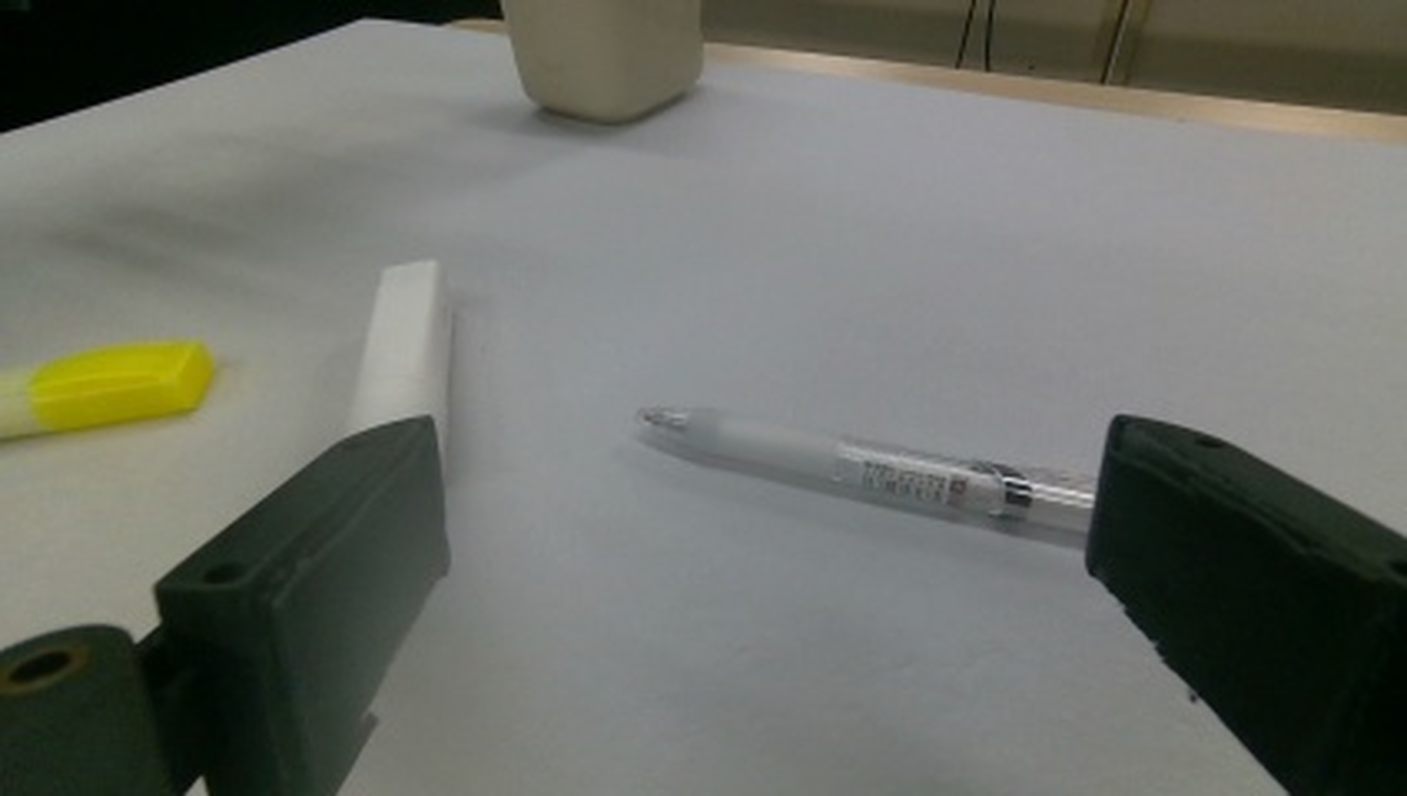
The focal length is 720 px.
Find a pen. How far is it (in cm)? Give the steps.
Location: (950, 489)
Edge pixels: (859, 495), (868, 443)
Apparent size = √((868 - 859)² + (495 - 443)²) = 53 px
Actual size ≈ 1.3 cm
Depth = focal length × actual size / apparent size = 720 × 1.3 / 53 = 17.7 cm
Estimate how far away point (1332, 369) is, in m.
0.193
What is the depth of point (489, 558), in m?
0.165
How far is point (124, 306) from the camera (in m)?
0.263
